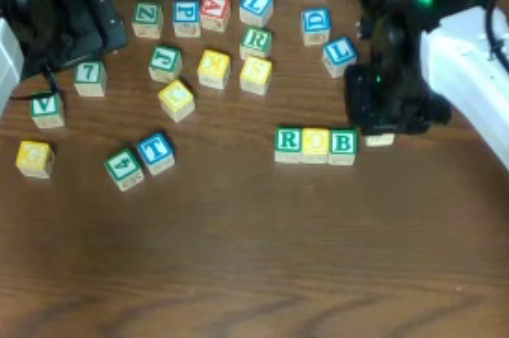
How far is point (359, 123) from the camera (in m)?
0.828
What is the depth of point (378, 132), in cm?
84.8
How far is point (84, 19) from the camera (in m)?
0.694
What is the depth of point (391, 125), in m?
0.834
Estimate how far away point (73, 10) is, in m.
0.693
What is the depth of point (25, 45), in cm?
54.1
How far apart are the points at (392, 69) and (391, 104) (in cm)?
9.6
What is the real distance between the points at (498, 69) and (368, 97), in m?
0.247
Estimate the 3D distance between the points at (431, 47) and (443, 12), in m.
0.034
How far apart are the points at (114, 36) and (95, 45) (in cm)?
2.7
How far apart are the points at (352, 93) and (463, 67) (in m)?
0.230
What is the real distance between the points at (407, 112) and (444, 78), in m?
0.170
